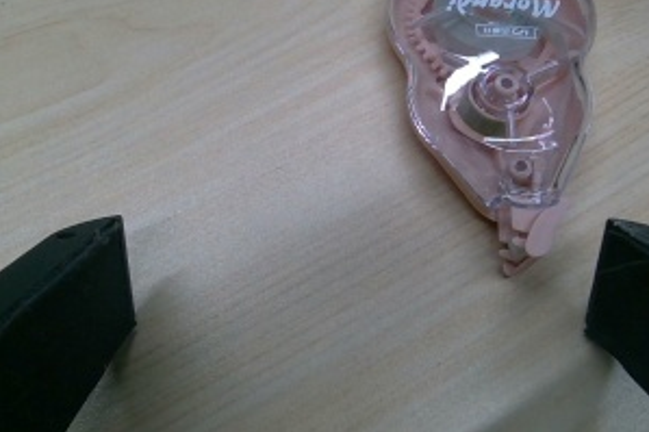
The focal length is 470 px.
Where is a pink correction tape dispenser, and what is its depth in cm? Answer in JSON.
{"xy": [491, 9], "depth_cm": 11.4}
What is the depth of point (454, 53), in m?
0.112
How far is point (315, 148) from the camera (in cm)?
11.6
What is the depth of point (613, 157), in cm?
11.4
